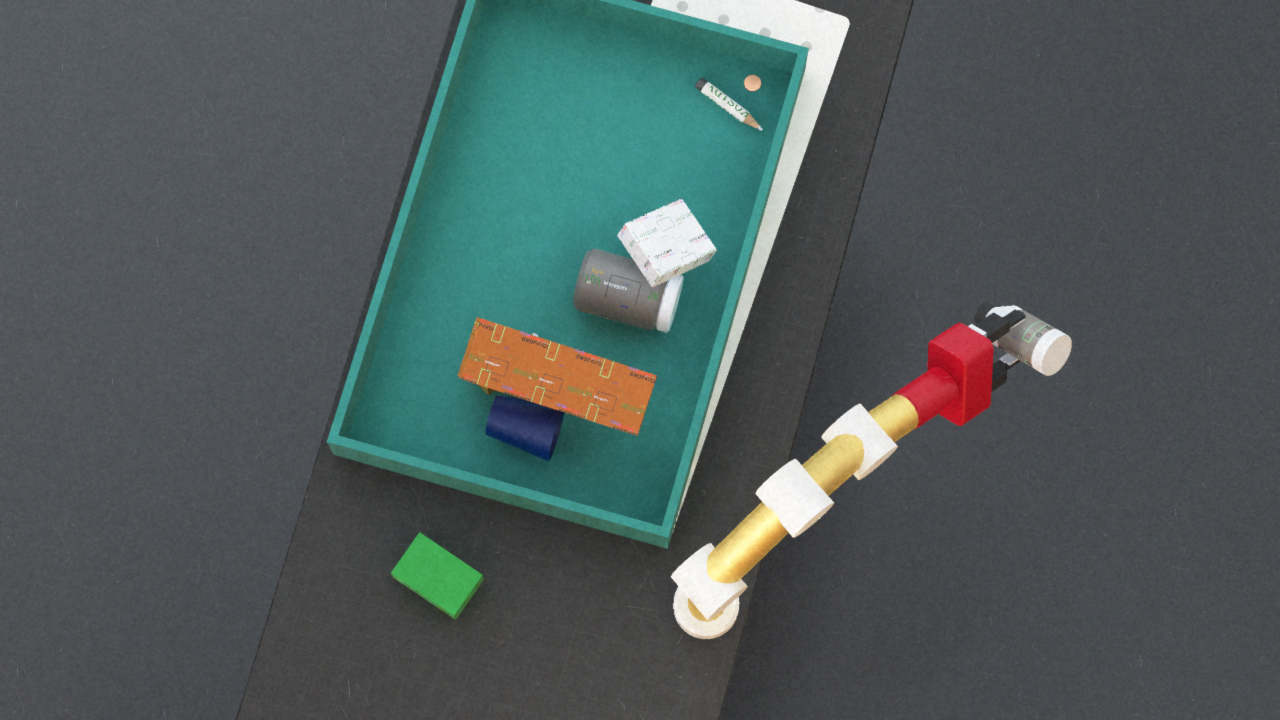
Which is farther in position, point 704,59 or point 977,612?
point 977,612

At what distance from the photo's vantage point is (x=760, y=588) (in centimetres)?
397.6

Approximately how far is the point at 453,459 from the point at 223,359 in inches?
30.99

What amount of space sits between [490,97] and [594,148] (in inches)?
5.46

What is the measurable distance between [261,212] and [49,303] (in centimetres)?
32.0

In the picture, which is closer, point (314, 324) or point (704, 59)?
point (704, 59)

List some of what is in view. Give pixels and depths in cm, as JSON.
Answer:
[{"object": "block", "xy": [437, 576], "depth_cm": 330.4}, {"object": "cup", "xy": [525, 425], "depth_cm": 330.9}]

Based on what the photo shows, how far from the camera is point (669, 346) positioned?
3.39 metres

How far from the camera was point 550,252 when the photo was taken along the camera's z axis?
341.9 cm

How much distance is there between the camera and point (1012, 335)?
10.714ft

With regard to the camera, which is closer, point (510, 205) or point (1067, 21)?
point (510, 205)

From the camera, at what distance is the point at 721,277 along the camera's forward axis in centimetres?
341.1

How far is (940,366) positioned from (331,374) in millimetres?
1123

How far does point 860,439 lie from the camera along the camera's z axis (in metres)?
3.13

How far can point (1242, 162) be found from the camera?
161.89 inches

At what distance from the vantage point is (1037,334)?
127.97 inches

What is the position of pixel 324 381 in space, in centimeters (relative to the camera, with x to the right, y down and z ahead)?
(-43.7, 3.0, 404.4)

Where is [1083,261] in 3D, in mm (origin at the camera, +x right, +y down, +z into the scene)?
(619, -138, 4080)
